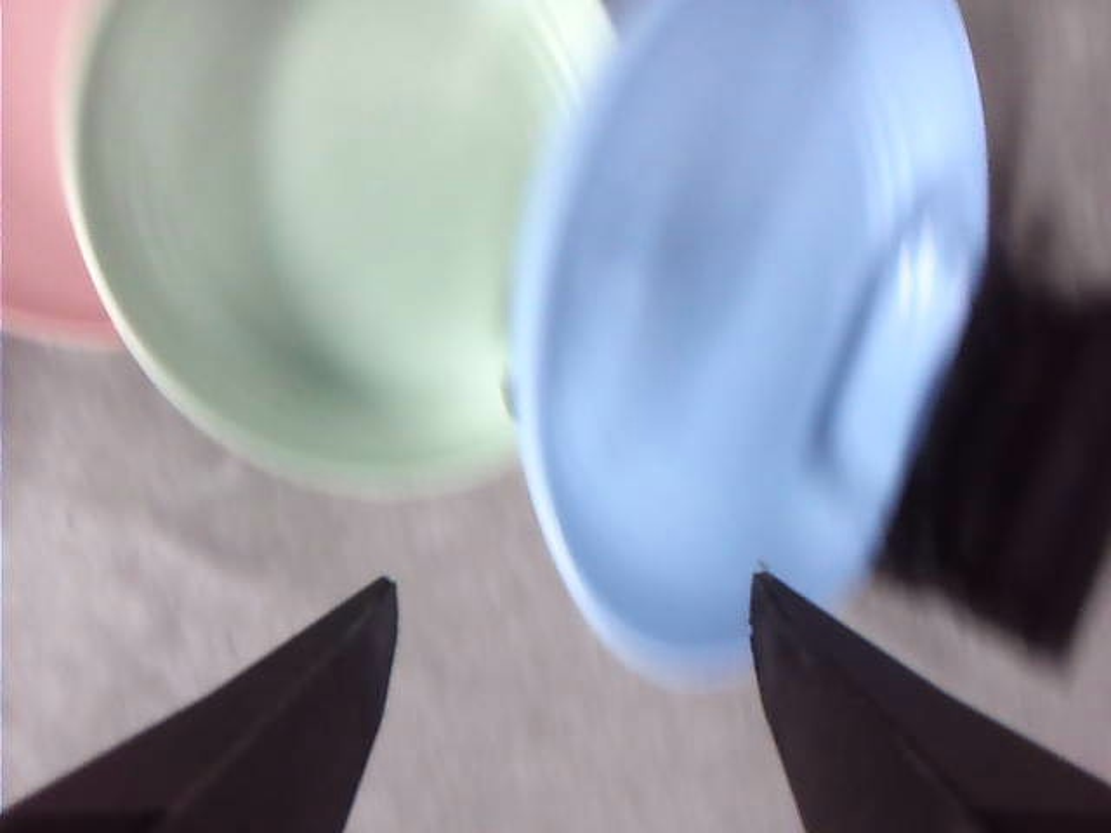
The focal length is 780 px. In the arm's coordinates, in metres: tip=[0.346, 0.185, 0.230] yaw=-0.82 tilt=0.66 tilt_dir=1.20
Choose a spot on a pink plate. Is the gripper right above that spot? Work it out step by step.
Pink plate: at (37, 212)
Going straight down, the gripper lands at: (693, 594)
Gap right in the picture: about -0.253 m
Gap up in the picture: about 0.144 m
Picture right, in the arm's axes = (cos(yaw), sin(yaw)) = (cos(-0.82), sin(-0.82)) = (0.682, -0.731)
Picture up, in the arm's axes = (-sin(yaw), cos(yaw)) = (0.731, 0.682)
Move = gap right * picture right + gap up * picture up = -0.253 * (0.682, -0.731) + 0.144 * (0.731, 0.682) = (-0.067, 0.283) m
Target = tip + move = (0.346, 0.185) + (-0.067, 0.283) = (0.279, 0.468) m
Distance to move = sqrt((-0.067)^2 + 0.283^2) = 0.291 m
Lined up (within 0.02 m)? 0.291 >= 0.02, so no
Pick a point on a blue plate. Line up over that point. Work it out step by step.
Blue plate: at (757, 221)
Going straight down, the gripper lands at: (693, 594)
Gap right in the picture: about 0.022 m
Gap up in the picture: about 0.110 m
Picture right, in the arm's axes = (cos(yaw), sin(yaw)) = (cos(-0.82), sin(-0.82)) = (0.682, -0.731)
Picture up, in the arm's axes = (-sin(yaw), cos(yaw)) = (0.731, 0.682)
Move = gap right * picture right + gap up * picture up = 0.022 * (0.682, -0.731) + 0.110 * (0.731, 0.682) = (0.095, 0.059) m
Target = tip + move = (0.346, 0.185) + (0.095, 0.059) = (0.441, 0.244) m
Distance to move = sqrt(0.095^2 + 0.059^2) = 0.112 m
Lined up to begin with (within 0.02 m)? 0.112 >= 0.02, so no
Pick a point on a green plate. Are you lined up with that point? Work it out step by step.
Green plate: at (299, 172)
Going straight down, the gripper lands at: (693, 594)
Gap right in the picture: about -0.126 m
Gap up in the picture: about 0.138 m
Picture right, in the arm's axes = (cos(yaw), sin(yaw)) = (cos(-0.82), sin(-0.82)) = (0.682, -0.731)
Picture up, in the arm's axes = (-sin(yaw), cos(yaw)) = (0.731, 0.682)
Move = gap right * picture right + gap up * picture up = -0.126 * (0.682, -0.731) + 0.138 * (0.731, 0.682) = (0.015, 0.186) m
Target = tip + move = (0.346, 0.185) + (0.015, 0.186) = (0.361, 0.371) m
Distance to move = sqrt(0.015^2 + 0.186^2) = 0.187 m
Lined up (within 0.02 m)? 0.187 >= 0.02, so no
